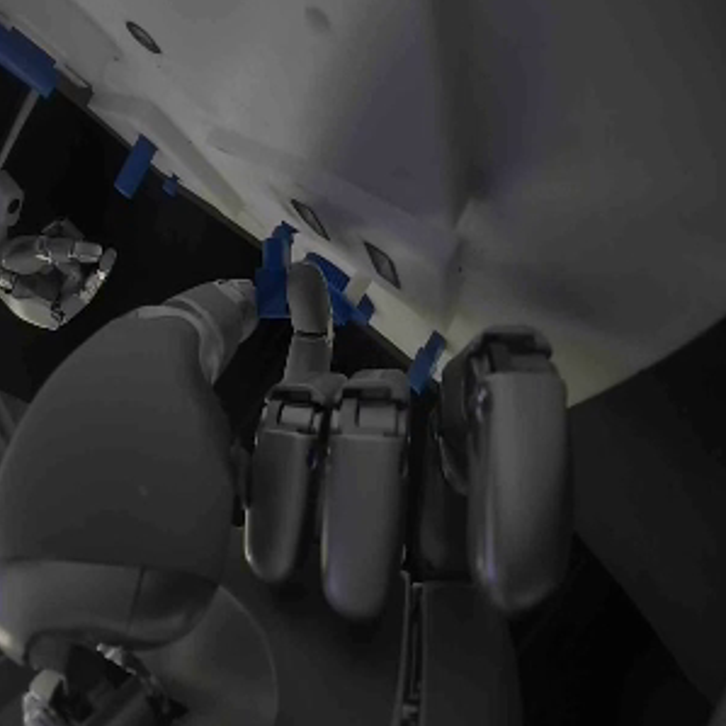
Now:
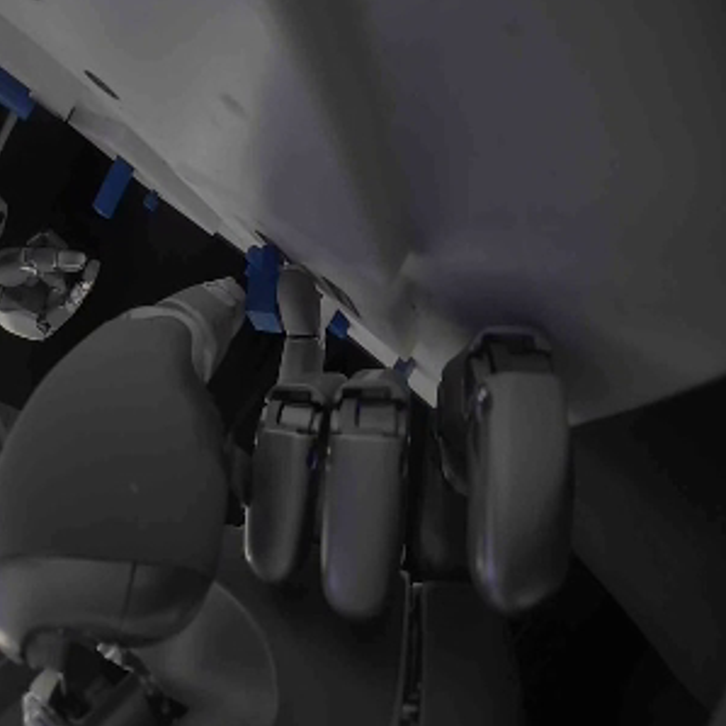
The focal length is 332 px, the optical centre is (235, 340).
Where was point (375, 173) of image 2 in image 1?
[456, 100]
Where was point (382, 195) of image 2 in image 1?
[458, 127]
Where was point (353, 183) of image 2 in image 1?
[441, 102]
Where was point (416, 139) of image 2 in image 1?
[496, 67]
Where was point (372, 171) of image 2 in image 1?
[455, 96]
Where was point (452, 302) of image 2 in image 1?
[506, 259]
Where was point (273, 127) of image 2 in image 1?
[360, 44]
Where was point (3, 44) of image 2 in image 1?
[32, 9]
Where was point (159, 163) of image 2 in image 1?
[184, 142]
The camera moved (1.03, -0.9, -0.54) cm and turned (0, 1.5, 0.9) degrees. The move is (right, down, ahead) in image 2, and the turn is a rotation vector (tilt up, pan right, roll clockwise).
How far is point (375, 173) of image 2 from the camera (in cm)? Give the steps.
Same point in image 1: (456, 100)
Lens distortion: too large to triangulate
Depth by eye: about 4.2 cm
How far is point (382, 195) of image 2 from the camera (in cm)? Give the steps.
Same point in image 1: (458, 127)
Lens distortion: too large to triangulate
Depth by eye: about 4.7 cm
